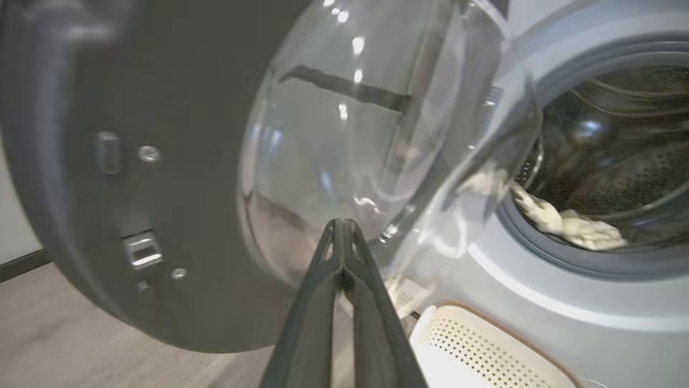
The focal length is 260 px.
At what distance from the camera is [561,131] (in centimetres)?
41.8

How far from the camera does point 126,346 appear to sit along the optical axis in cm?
50.0

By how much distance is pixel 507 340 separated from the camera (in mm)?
503

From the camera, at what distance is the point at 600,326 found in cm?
40.6

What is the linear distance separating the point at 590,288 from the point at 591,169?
0.192 metres

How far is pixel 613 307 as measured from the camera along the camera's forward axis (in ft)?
1.273

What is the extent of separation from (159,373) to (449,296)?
0.583 m

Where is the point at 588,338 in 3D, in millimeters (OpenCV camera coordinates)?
(416, 254, 427)

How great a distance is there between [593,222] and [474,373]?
0.372 meters

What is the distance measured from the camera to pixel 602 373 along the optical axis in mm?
435

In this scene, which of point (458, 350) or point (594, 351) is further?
point (458, 350)

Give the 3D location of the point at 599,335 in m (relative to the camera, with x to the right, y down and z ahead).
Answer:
(0.424, 0.244, 0.414)

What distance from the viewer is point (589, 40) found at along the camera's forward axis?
0.295 metres

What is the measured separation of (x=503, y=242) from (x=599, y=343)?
22.6 cm

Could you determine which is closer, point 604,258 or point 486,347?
point 604,258

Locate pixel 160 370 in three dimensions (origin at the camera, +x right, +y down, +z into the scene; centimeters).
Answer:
(-34.5, 34.1, 47.7)

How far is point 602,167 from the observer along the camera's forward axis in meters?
0.403

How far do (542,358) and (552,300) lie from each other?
119 mm

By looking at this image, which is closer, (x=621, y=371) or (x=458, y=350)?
(x=621, y=371)

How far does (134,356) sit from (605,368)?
33.98 inches

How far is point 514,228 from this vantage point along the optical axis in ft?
1.473
